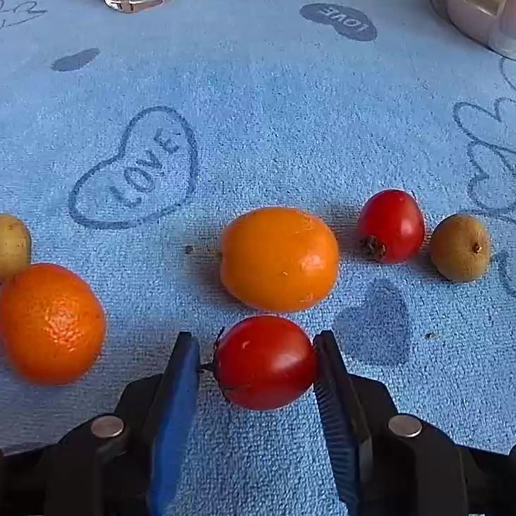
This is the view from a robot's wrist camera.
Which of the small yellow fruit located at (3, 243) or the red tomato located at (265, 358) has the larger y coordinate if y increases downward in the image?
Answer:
the red tomato
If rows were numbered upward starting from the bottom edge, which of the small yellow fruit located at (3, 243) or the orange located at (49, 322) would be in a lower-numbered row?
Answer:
the orange
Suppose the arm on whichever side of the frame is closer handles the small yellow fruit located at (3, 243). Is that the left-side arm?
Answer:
yes
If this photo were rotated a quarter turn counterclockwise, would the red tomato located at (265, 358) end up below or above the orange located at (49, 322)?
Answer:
above
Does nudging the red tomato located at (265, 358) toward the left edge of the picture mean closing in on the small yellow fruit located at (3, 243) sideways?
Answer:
yes
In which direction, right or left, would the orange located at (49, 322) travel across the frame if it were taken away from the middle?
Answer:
left
